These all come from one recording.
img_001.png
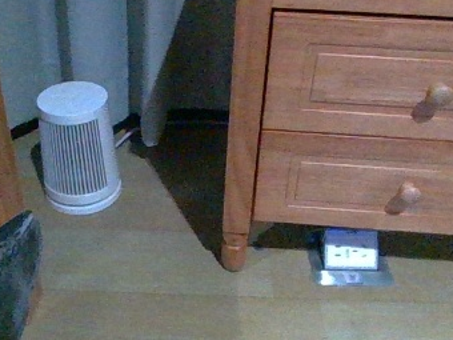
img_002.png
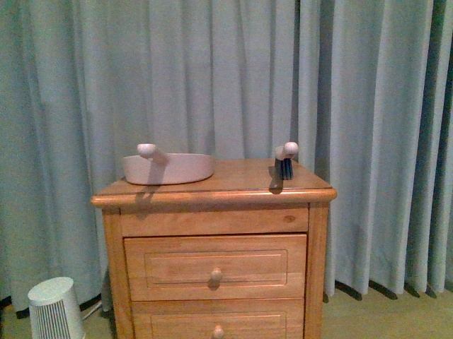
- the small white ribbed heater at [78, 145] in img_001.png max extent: 8.4 inches
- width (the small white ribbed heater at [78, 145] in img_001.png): 4.6 inches
